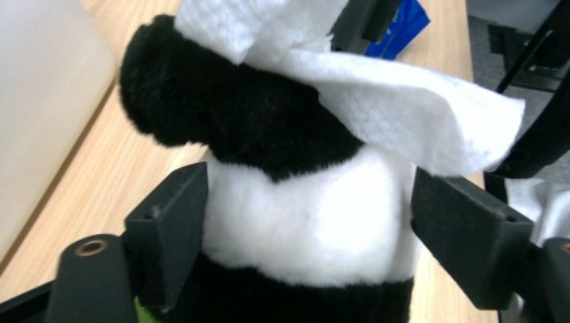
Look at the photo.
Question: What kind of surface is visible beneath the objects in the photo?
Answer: The surface is a light-coloured tabletop with a wood-grain appearance.

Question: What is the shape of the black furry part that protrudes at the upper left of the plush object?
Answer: It is rounded at its end, like a stubby limb.

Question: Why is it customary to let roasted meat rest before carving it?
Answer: Resting allows the meat to retain more of its juices when it is cut.

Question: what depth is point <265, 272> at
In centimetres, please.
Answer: 10.4

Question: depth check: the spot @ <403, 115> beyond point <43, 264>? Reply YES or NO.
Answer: NO

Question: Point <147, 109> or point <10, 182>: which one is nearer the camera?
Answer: point <147, 109>

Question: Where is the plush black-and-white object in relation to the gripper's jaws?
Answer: The plush object is between the two black jaws of the gripper.

